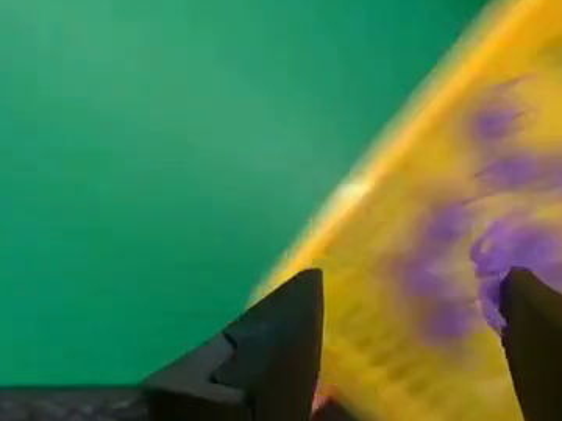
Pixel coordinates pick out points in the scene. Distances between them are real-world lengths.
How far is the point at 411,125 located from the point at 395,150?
0.9 cm
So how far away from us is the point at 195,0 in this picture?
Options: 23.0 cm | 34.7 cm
23.0 cm
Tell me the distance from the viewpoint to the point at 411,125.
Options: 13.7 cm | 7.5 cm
13.7 cm
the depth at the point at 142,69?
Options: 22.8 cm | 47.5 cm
22.8 cm
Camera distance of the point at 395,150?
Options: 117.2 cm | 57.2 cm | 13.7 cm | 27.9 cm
13.7 cm
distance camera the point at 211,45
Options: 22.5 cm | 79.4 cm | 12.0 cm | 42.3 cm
22.5 cm
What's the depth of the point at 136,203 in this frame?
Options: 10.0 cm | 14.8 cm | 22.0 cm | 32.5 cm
22.0 cm
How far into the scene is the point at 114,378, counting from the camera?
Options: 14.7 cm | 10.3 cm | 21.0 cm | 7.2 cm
21.0 cm
